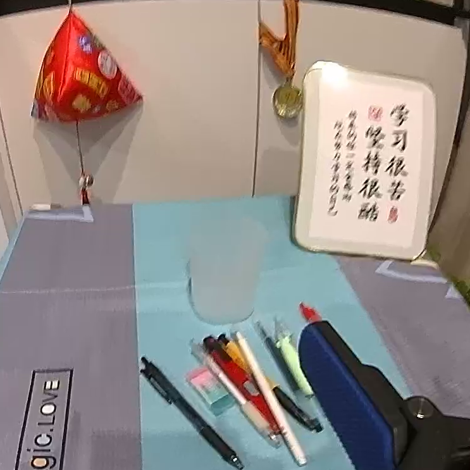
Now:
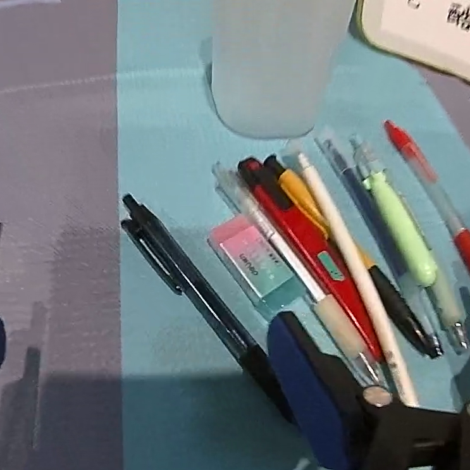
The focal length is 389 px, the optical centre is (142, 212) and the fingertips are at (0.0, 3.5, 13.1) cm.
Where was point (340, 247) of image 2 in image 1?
[256, 379]
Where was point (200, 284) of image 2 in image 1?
[181, 399]
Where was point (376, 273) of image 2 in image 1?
[277, 391]
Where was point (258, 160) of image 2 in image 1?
[214, 337]
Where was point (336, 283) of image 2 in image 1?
[253, 396]
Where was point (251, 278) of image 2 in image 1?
[206, 395]
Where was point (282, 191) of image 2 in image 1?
[226, 353]
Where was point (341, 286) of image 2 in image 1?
[256, 398]
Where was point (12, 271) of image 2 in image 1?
[80, 394]
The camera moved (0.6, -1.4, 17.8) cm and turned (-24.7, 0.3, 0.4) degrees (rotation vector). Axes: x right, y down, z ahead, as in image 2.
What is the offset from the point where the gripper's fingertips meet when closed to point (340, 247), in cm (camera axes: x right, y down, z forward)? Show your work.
Match in image 1: (256, 379)
Lens distortion: large, but it has little effect on this depth
Corrected for the turn = (256, 379) rotated by (24.7, -0.3, -0.4) degrees = (245, 201)
Shift in x = 245 - 340 = -95 px
Pixels from centre = 245 - 142 = 103 px
Depth = (focal length * move right - pixels from centre * move ahead) / shift = (389 * 0.6 - 103 * 17.8) / (-95) = (233.4 - 1833.4) / (-95) = -1600 / (-95) = 16.8 cm
Right of the camera ≈ 9.5 cm
Down from the camera ≈ 1.7 cm
From the fingertips = (right, down, depth) - fingertips = (9.5, 1.7, 16.8) - (0.0, 3.5, 13.1) = (9.5, -1.8, 3.7) cm
Is that point where the fingertips would close? no
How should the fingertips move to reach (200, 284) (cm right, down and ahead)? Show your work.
Match in image 1: (181, 399)
Lens distortion: too large to triangulate
Depth by eye ≈ 16.8 cm
Right of the camera = (x - centre x) * depth / focal length = (200 - 142) * 16.8 / 389 = 2.5 cm
Down from the camera = (y - centre y) * depth / focal length = (284 - 212) * 16.8 / 389 = 3.1 cm
From the fingertips = (right, down, depth) - fingertips = (2.5, 3.1, 16.8) - (0.0, 3.5, 13.1) = (2.5, -0.4, 3.7) cm
Is that point where the fingertips would close? no
